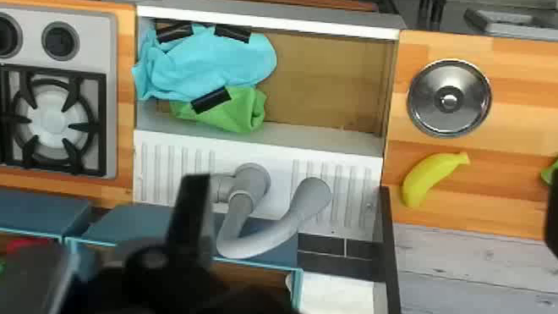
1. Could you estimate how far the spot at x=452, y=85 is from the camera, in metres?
0.76
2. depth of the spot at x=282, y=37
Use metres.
0.85
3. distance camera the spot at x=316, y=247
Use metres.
0.82
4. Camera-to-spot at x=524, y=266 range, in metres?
0.76
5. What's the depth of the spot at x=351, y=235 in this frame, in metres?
0.83
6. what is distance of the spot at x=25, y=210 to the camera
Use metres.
0.77
